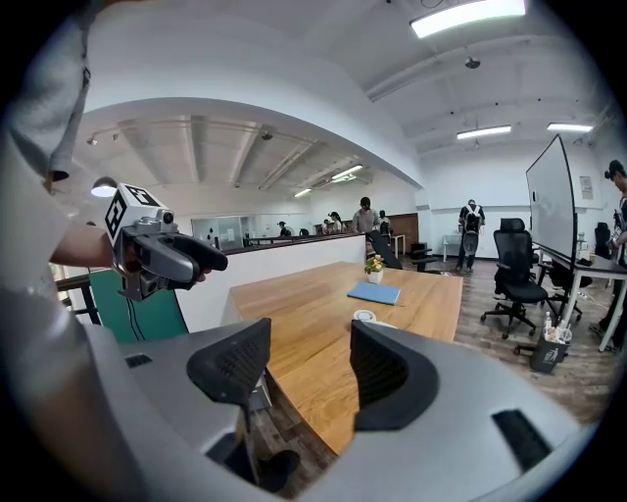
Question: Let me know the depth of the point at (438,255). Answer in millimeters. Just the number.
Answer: 3716

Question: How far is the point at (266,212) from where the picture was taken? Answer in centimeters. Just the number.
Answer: 583.4

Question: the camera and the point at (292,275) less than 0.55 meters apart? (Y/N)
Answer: N

